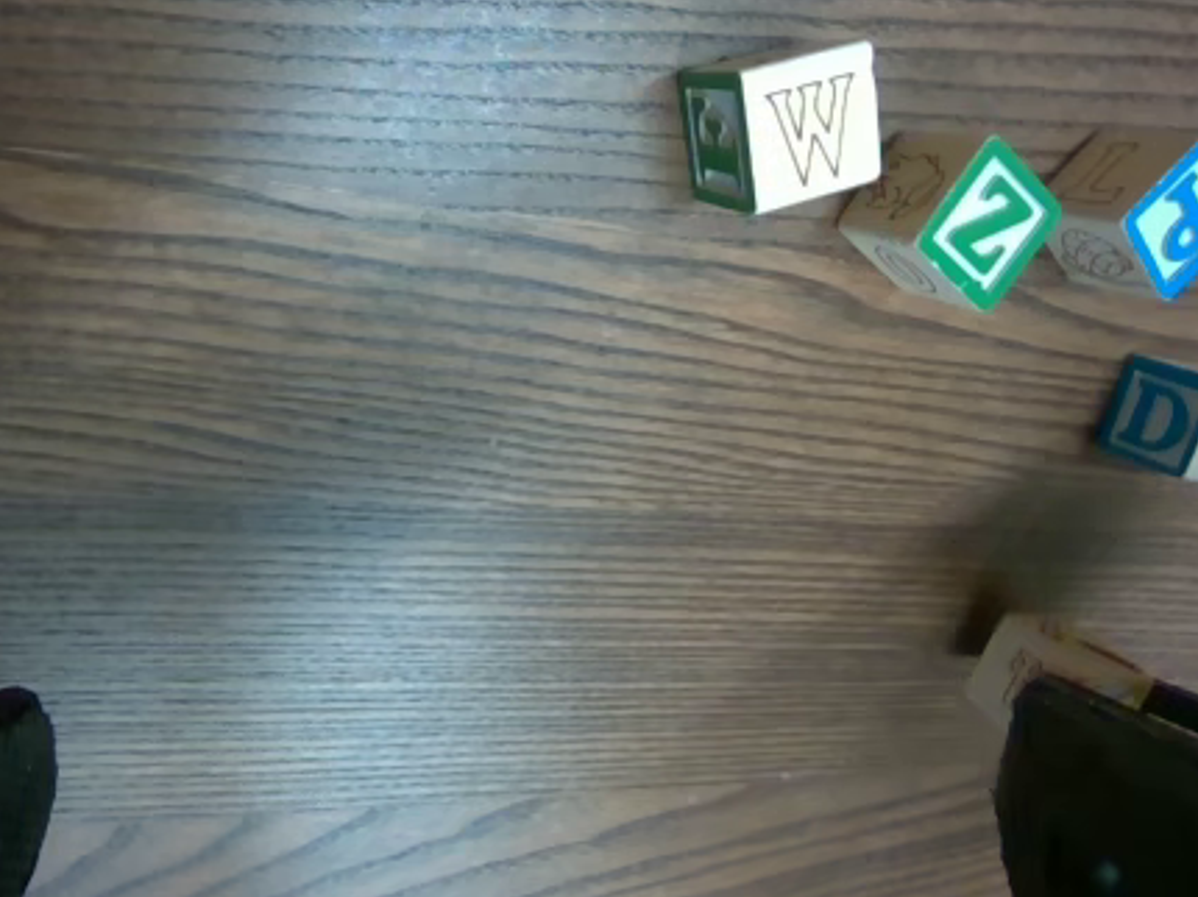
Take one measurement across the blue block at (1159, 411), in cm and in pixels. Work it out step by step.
True span ≈ 3.0 cm
Opposite edges: (1138, 463), (1178, 365)
Apparent span = √((1178 − 1138)² + (463 − 365)²) = 106 px
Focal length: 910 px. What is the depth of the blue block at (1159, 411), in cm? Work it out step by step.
Depth = focal length × true span ÷ apparent span = 910 × 3.0 ÷ 106 = 25.8 cm
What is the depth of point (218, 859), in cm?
24.0
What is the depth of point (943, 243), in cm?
20.3
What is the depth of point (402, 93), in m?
0.190
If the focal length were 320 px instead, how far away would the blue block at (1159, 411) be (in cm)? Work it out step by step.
Depth = focal length × true span ÷ apparent span = 320 × 3.0 ÷ 106 = 9.1 cm
